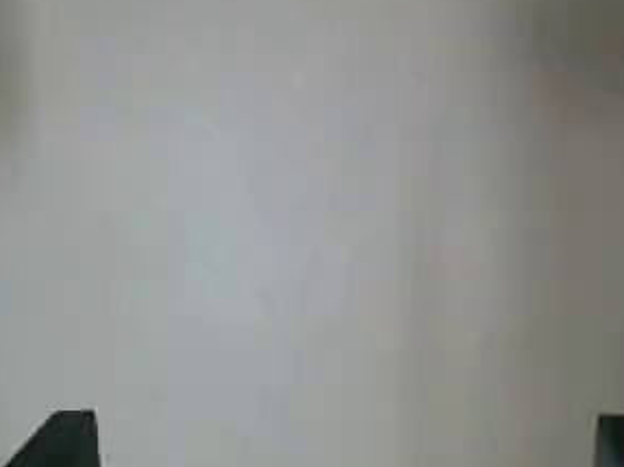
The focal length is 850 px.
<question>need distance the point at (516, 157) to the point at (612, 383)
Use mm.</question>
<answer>Looks like 180 millimeters.</answer>
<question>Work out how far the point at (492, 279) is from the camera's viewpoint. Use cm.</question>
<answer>Around 58.8 centimeters.</answer>
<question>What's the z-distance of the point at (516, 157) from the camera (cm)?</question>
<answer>56.4 centimeters.</answer>
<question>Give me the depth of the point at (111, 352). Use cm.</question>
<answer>The depth is 63.0 centimeters.</answer>
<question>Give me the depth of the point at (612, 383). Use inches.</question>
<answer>23.6 inches, roughly.</answer>
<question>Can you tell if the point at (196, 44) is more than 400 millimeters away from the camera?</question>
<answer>Yes.</answer>
